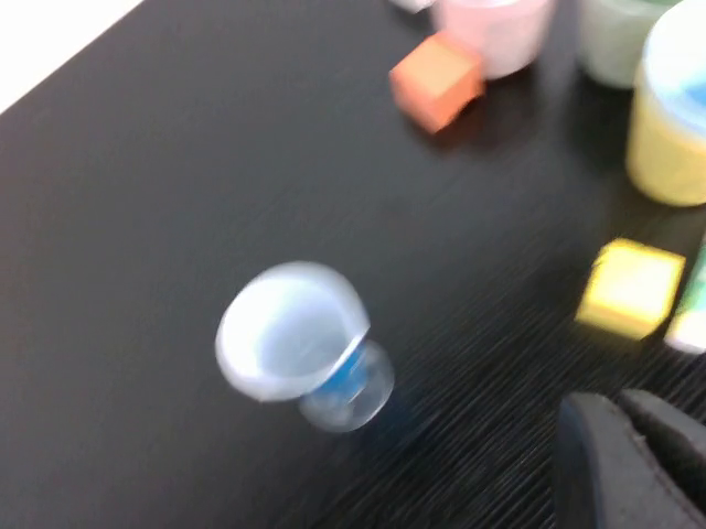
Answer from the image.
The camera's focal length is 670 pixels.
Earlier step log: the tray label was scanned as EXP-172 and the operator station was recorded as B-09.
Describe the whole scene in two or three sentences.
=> A blurry view looks down at a dark surface with a white cup-like object on a clear and blue base standing on its own. Toward the upper right are an orange block, a yellow block and several pastel cups. Part of a dark gripper shows in the lower right corner.
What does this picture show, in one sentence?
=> It shows small colorful blocks and cups on a dark surface, seen from close to a robotic gripper.
Of the two, the conical cup @ 292,332 and point 660,473, which one is farther back? Answer in a sentence.
=> Looking at the conical cup @ 292,332 and point 660,473, the one further back is the conical cup @ 292,332.
Straight-line distance, the conical cup @ 292,332 to point 328,23? In metres, please. Answer in a sentence.
=> The 3D distance between the conical cup @ 292,332 and point 328,23 comes to 0.291 meters.
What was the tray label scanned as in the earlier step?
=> The tray label was scanned as EXP-172.
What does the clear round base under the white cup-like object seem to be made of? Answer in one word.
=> Plastic
